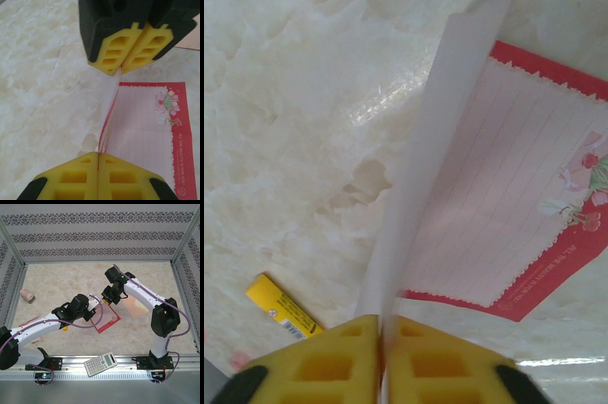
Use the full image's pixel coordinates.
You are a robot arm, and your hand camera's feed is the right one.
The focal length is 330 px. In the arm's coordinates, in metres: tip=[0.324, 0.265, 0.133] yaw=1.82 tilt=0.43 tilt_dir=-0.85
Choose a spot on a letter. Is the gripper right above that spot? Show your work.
Letter: at (506, 210)
Where the gripper would land: (460, 152)
Offset right in the picture ≈ 0.031 m
Offset up in the picture ≈ -0.033 m
Picture right, in the arm's axes = (cos(yaw), sin(yaw)) = (cos(1.82), sin(1.82)) = (-0.247, 0.969)
Picture up, in the arm's axes = (-sin(yaw), cos(yaw)) = (-0.969, -0.247)
Move = offset right × picture right + offset up × picture up = 0.031 × (-0.247, 0.969) + (-0.033) × (-0.969, -0.247) = (0.024, 0.038) m
Goal = tip + move = (0.324, 0.265) + (0.024, 0.038) = (0.348, 0.303) m
Distance to move = √(0.024² + 0.038²) = 0.045 m
Lined up (within 0.02 m)? 0.045 ≥ 0.02, so no
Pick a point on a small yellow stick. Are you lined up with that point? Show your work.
Small yellow stick: at (283, 312)
Where the gripper would land: (460, 152)
Offset right in the picture ≈ -0.144 m
Offset up in the picture ≈ -0.197 m
Picture right, in the arm's axes = (cos(yaw), sin(yaw)) = (cos(1.82), sin(1.82)) = (-0.247, 0.969)
Picture up, in the arm's axes = (-sin(yaw), cos(yaw)) = (-0.969, -0.247)
Move = offset right × picture right + offset up × picture up = -0.144 × (-0.247, 0.969) + (-0.197) × (-0.969, -0.247) = (0.226, -0.091) m
Goal = tip + move = (0.324, 0.265) + (0.226, -0.091) = (0.550, 0.174) m
Distance to move = √(0.226² + (-0.091)²) = 0.244 m
Lined up (within 0.02 m)? 0.244 ≥ 0.02, so no
